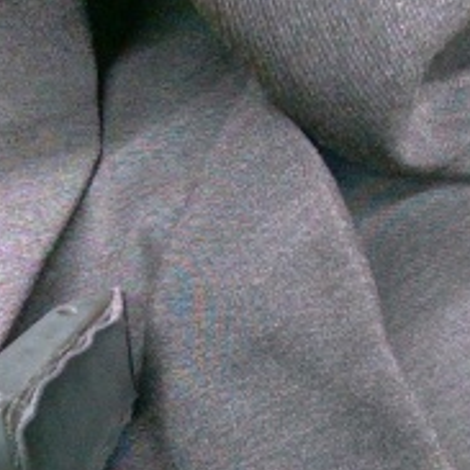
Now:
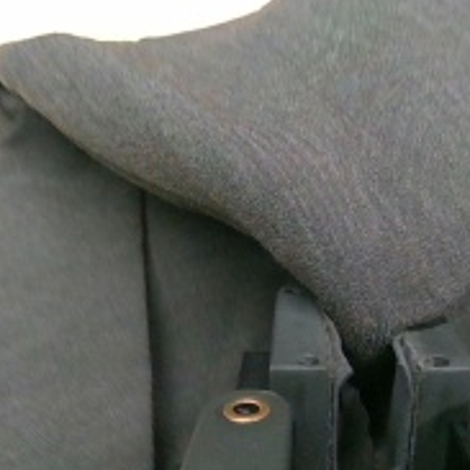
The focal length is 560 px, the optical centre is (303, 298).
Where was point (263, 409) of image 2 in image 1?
on the gripper
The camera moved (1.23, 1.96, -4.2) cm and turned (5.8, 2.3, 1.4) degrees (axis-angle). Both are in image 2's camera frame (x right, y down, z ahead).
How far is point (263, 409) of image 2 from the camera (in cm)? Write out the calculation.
Match in image 1: it moves with the camera, so can't triangulate
Depth by eye ≈ 7.2 cm
